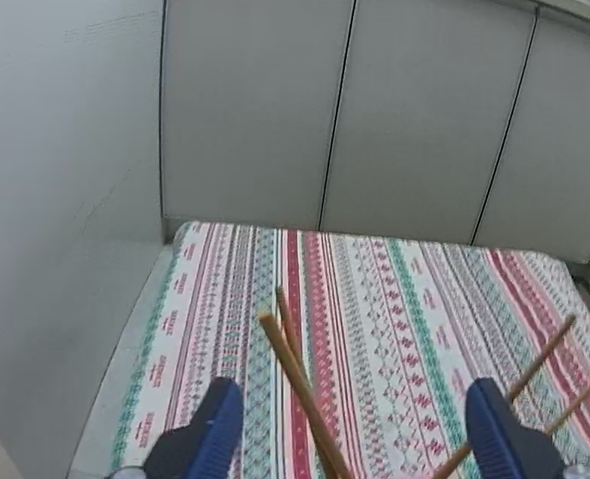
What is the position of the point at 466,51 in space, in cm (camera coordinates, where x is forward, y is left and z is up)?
(92.8, -37.3, 43.3)

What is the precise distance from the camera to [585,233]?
3.891ft

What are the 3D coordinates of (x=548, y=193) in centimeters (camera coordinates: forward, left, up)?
(112.1, -68.6, 13.6)

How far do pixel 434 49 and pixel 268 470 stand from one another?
0.91m

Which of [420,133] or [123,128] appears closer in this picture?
[123,128]

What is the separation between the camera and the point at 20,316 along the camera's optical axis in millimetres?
491

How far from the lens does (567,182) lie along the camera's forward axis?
1.10 meters

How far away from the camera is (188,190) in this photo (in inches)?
42.62

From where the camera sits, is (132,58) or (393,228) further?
(393,228)

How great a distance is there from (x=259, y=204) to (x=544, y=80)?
766 mm

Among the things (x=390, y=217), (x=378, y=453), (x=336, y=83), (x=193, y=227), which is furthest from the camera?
(x=390, y=217)

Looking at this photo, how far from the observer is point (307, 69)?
950mm

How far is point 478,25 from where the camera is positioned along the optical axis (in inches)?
35.28

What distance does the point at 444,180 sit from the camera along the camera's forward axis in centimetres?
109.8

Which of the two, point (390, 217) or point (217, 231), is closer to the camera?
point (217, 231)

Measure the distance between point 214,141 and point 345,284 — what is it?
1.903ft

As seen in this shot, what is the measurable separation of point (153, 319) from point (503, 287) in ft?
1.56

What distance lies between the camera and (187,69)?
93.5cm

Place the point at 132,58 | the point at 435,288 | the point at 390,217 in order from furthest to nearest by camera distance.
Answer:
1. the point at 390,217
2. the point at 132,58
3. the point at 435,288

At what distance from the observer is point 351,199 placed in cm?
111.5

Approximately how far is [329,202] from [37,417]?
80.8 cm

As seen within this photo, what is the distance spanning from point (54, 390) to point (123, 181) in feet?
1.32

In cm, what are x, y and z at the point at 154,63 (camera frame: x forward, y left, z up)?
(87.5, 29.7, 36.4)
